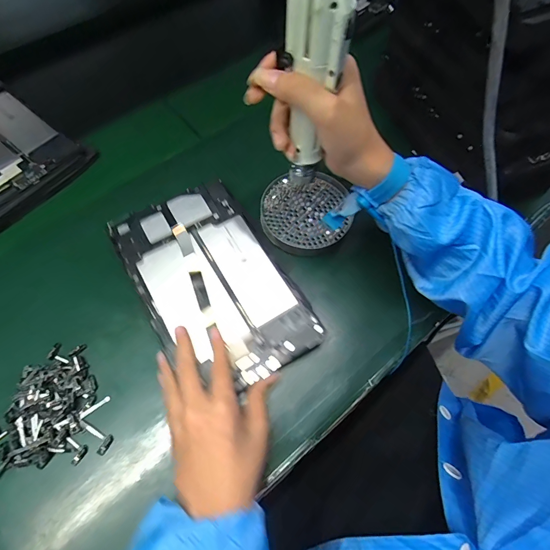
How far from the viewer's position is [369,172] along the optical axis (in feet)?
1.019

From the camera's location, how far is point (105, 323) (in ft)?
1.280

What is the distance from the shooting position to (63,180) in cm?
45.4

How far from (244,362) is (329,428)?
111 millimetres

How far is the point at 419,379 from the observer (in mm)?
534

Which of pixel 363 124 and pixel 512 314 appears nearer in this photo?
pixel 363 124

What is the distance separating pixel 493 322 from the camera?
0.344 meters

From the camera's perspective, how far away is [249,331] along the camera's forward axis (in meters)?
0.363

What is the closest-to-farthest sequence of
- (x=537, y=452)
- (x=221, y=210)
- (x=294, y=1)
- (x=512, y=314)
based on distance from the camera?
(x=294, y=1), (x=537, y=452), (x=512, y=314), (x=221, y=210)

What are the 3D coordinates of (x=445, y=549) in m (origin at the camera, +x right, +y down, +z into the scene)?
(0.133, 0.215, 0.273)

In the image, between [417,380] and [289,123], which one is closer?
[289,123]

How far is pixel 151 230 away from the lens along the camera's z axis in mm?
412

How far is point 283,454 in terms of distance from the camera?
34.4cm

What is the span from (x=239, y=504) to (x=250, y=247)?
0.814ft

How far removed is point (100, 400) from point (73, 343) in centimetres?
7.1

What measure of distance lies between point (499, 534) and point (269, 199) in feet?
1.253

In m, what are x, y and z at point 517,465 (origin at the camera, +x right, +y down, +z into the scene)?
(0.184, 0.145, 0.266)

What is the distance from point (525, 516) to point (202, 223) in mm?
387

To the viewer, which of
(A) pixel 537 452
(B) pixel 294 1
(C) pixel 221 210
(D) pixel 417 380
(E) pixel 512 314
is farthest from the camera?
(D) pixel 417 380

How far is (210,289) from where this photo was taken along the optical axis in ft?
1.262

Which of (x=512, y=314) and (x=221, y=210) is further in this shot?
(x=221, y=210)

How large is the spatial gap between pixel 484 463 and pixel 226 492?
21.7cm

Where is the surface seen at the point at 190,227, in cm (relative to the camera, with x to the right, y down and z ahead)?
(-10.1, -5.6, 41.4)
